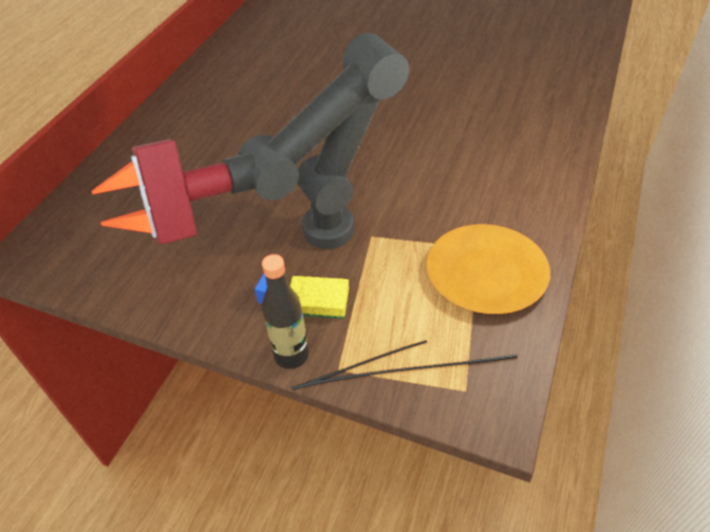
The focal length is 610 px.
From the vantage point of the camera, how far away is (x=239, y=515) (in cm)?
172.4

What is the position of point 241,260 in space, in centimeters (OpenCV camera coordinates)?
(-22.1, -1.1, 118.0)

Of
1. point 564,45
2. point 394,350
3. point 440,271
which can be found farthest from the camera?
point 564,45

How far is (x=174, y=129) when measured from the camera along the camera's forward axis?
148.0 centimetres

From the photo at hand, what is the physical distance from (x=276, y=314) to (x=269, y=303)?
19 millimetres

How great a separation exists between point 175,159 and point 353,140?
304 mm

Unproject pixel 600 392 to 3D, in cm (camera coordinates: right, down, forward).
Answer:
(75.4, 39.0, 195.8)

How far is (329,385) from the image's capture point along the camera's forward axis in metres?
0.99

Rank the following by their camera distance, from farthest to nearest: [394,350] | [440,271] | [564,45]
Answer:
1. [564,45]
2. [440,271]
3. [394,350]

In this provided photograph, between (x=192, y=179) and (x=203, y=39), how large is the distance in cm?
97.6

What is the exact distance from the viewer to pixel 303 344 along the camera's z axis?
98.7 cm

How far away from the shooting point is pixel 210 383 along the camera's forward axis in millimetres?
2014

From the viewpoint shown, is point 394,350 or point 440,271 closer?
point 394,350

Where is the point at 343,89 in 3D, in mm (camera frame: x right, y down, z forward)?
(-19, -284, 987)

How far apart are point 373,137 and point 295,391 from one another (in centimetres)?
67.5

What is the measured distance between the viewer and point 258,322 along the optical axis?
107.9 cm

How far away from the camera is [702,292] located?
4.206 ft

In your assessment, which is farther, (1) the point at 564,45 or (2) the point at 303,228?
(1) the point at 564,45

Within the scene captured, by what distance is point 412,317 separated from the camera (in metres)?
1.08

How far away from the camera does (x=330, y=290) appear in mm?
1081

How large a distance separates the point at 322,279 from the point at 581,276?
1.46 metres

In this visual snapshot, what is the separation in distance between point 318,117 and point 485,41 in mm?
879
